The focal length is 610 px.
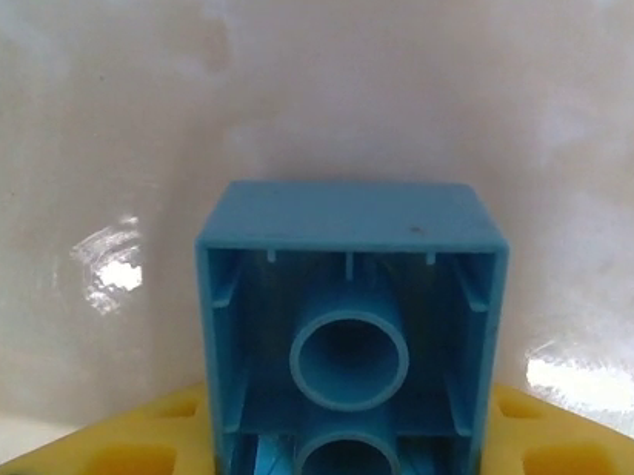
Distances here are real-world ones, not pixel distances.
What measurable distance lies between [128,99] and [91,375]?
4.4cm

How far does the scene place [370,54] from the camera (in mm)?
76

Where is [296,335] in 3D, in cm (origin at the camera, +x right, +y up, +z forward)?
(-0.2, -1.1, 6.8)

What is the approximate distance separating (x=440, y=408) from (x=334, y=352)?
1.5 cm

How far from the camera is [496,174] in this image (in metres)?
0.082

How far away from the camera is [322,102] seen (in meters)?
0.079

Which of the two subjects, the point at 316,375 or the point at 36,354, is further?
the point at 36,354

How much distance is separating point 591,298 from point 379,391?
0.132 feet

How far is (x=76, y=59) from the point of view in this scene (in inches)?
3.06

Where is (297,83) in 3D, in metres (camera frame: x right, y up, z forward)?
(-0.003, 0.020, 0.078)

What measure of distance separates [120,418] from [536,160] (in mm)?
64

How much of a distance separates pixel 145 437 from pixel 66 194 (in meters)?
0.035

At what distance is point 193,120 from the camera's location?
80 mm

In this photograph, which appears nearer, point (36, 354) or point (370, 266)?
point (370, 266)

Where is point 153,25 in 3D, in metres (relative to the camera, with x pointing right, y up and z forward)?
(-0.021, 0.027, 0.076)

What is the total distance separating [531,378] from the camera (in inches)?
3.73

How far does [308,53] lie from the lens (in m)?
0.077

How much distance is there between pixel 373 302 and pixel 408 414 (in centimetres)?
1.9

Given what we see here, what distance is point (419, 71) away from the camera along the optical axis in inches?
3.04

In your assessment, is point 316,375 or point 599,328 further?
point 599,328

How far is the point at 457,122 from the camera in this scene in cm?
8.0
